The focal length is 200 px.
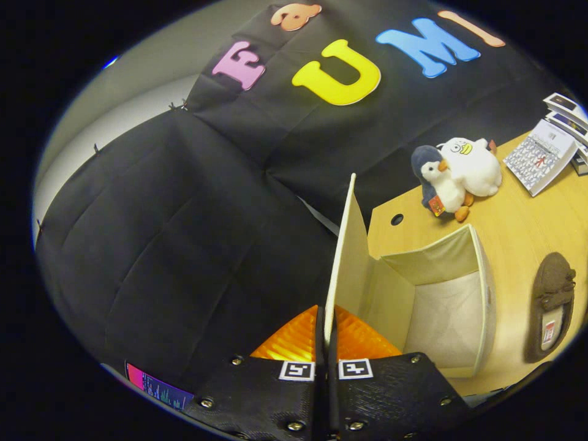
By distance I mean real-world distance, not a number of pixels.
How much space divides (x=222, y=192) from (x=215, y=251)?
295mm

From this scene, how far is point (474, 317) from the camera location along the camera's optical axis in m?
0.21

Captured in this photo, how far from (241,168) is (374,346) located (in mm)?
978

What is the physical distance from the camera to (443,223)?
45.9 cm

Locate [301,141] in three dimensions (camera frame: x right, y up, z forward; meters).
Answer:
(0.021, 0.412, 0.847)

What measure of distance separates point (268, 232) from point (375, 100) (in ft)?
2.54

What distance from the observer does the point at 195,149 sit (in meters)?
0.83

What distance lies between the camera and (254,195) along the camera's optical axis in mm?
923

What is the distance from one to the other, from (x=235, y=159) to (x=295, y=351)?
996 mm

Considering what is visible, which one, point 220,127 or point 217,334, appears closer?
point 217,334

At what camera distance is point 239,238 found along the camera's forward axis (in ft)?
2.65

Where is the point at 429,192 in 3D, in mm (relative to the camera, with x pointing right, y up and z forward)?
(342, 89, 428)

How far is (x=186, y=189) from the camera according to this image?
748mm

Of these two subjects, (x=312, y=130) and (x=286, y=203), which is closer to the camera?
(x=312, y=130)

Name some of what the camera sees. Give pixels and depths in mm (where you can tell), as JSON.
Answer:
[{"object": "blue-and-white penguin", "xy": [439, 180], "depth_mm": 392}, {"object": "white duck", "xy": [473, 165], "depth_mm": 323}, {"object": "storage box", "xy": [482, 288]}, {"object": "desk calendar", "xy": [539, 158]}, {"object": "wooden table", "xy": [516, 220]}]

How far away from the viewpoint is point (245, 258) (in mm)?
787

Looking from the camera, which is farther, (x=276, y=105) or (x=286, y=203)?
(x=286, y=203)

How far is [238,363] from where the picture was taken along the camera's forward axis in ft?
0.21
